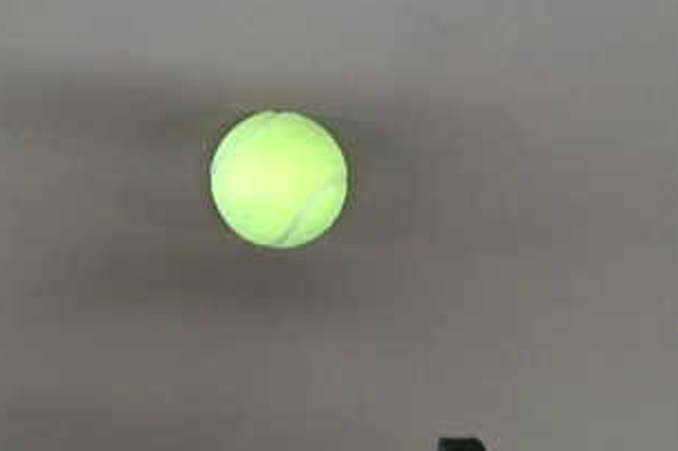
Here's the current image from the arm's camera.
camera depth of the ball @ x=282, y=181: 396 millimetres
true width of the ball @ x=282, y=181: 66 millimetres
